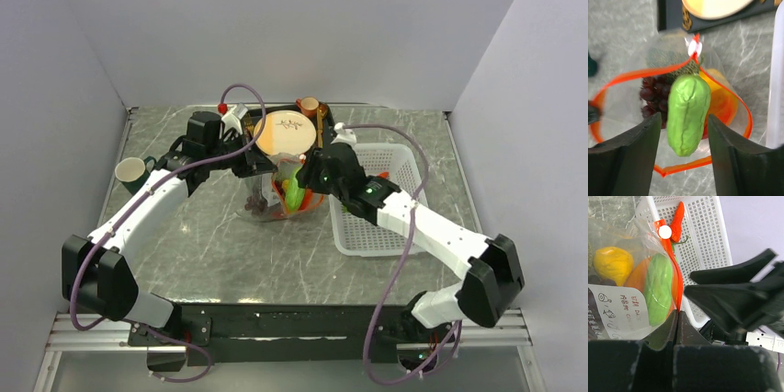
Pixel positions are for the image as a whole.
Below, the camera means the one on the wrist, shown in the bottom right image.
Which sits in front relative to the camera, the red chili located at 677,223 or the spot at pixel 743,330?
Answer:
spot at pixel 743,330
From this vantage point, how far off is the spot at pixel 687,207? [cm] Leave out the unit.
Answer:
49.3
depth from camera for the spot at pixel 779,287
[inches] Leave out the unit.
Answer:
6.2
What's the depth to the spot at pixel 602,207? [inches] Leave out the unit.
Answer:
12.6
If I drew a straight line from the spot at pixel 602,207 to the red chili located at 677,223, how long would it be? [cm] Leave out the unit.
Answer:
18.5
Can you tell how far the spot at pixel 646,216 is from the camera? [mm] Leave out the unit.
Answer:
323
